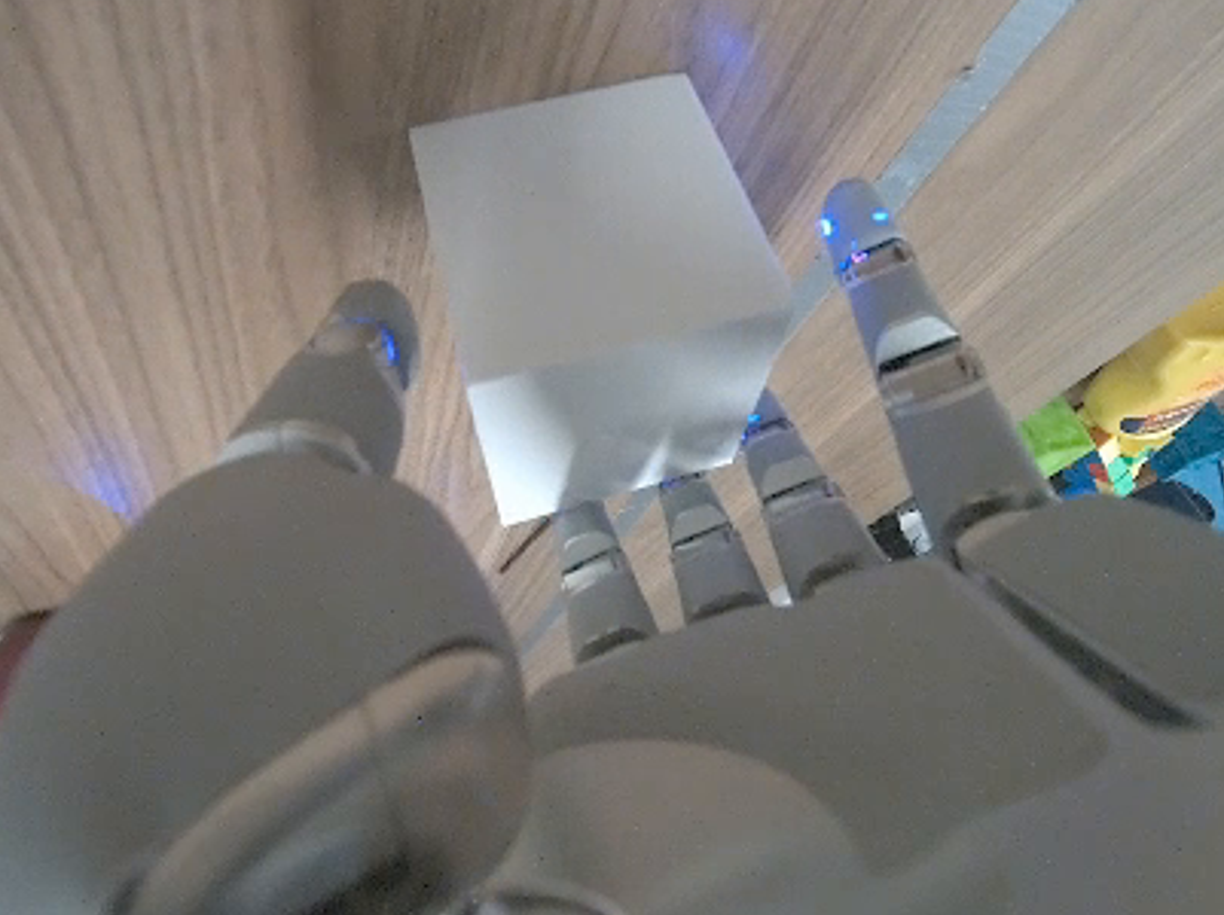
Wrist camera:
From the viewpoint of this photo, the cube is five inches away.
